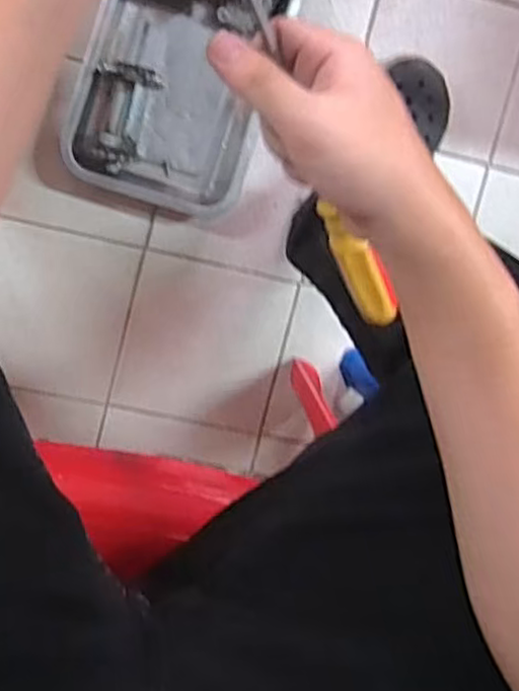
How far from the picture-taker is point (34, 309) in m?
0.79

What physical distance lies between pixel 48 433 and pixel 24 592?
1.724 ft

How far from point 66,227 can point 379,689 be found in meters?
0.58

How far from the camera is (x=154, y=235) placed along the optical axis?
820 mm

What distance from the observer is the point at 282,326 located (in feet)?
2.96

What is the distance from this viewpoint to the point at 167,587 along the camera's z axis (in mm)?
436

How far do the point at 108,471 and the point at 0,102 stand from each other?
0.983ft

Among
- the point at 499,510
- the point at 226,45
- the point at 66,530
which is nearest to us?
the point at 226,45

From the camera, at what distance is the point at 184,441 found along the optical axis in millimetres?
908

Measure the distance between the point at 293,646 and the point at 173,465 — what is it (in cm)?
15.0

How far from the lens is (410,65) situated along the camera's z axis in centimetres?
78.7

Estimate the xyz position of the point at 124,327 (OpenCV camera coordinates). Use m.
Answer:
(-0.170, -0.023, 0.849)

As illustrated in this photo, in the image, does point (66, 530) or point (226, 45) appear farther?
point (66, 530)

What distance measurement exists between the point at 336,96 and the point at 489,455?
0.548 ft

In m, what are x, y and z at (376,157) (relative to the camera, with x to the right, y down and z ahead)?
(0.047, -0.076, 0.275)

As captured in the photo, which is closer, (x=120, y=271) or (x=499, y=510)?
(x=499, y=510)

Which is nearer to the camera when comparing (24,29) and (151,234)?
(24,29)

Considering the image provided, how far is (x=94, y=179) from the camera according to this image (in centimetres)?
74.3

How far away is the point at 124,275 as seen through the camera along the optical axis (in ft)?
2.71

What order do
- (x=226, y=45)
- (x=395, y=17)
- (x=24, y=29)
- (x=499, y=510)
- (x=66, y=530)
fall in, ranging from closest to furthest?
(x=24, y=29), (x=226, y=45), (x=499, y=510), (x=66, y=530), (x=395, y=17)

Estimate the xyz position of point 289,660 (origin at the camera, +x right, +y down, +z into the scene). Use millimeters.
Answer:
(10, 145, 376)

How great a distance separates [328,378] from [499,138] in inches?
15.04

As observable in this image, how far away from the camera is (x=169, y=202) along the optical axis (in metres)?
0.77
